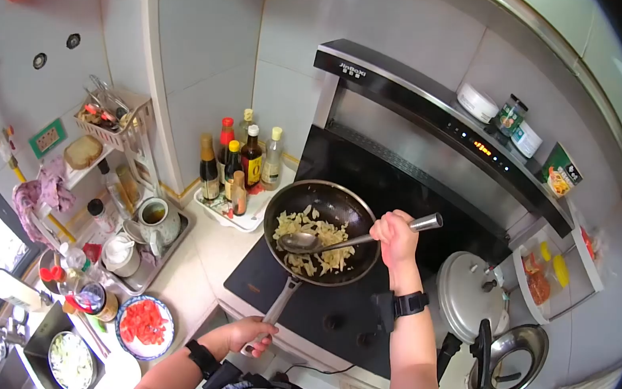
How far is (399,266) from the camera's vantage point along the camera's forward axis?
37.3 centimetres

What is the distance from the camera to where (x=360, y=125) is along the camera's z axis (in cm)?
228.3

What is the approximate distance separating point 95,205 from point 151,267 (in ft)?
0.941

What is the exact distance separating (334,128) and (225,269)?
1.747 ft

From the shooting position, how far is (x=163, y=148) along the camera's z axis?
58.4 centimetres

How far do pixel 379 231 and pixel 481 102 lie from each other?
15.17 inches

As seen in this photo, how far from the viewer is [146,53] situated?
368 mm

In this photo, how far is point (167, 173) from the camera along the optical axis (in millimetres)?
673

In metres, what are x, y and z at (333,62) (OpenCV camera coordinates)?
(0.056, -0.292, 0.485)

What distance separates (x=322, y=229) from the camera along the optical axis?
743mm

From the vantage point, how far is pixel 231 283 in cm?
63.4

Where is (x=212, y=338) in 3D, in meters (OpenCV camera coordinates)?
(-0.168, 0.253, 0.351)

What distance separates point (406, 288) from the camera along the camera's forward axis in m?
0.362

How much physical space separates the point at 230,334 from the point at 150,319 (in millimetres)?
311

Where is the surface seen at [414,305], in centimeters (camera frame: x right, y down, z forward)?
(17.4, 17.7, 34.7)

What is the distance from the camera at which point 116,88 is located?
46.3cm

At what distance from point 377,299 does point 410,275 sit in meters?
0.068
